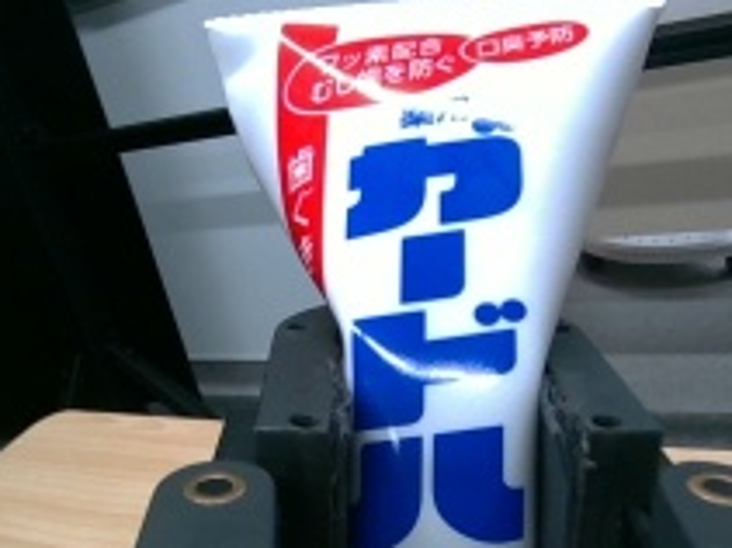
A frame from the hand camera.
Distance of the toothpaste tube at pixel (438, 254) from the lens? Roughly is fine.
9 centimeters
Checking: how far is the spot at pixel (268, 282) from my camera right now? Roughly is fine.
168 centimeters
Of the two, the spot at pixel (716, 372) and the spot at pixel (334, 46), which is closest to the camera?
The spot at pixel (334, 46)
What's the camera's distance to the spot at pixel (598, 449)? Roughly is fine.
7 centimeters
what is distance of the spot at pixel (366, 102) to the camera
Roughly is fine.
9 centimeters
